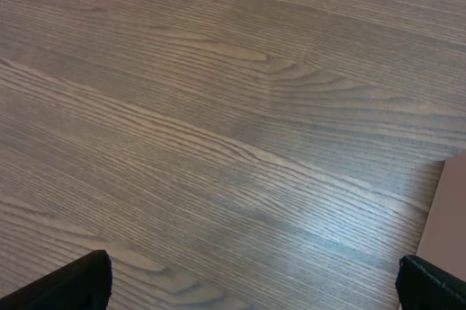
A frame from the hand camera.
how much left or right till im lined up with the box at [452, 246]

Best guess: 0.162 metres to the right.

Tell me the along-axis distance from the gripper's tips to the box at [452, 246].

Looks like 0.114 metres.

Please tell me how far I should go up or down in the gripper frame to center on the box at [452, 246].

Move the gripper 0.096 metres down.

